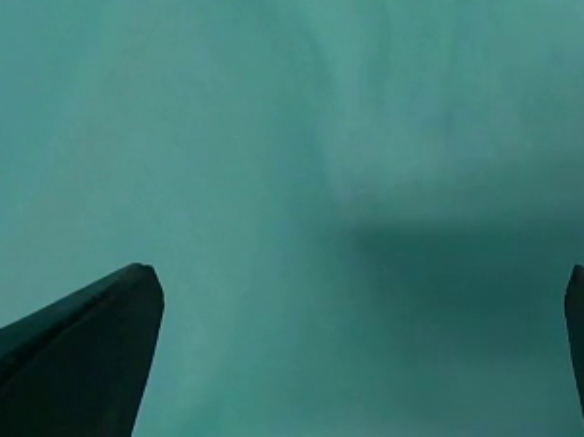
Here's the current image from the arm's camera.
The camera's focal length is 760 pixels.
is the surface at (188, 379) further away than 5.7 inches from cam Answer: yes
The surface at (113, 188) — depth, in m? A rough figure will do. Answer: approx. 0.26 metres
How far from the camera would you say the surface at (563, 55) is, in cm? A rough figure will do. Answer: approx. 19 centimetres
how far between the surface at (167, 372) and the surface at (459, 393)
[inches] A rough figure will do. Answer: approx. 4 inches
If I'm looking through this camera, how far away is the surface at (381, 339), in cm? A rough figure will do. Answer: approx. 24 centimetres
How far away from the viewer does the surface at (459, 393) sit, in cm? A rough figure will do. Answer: approx. 23 centimetres
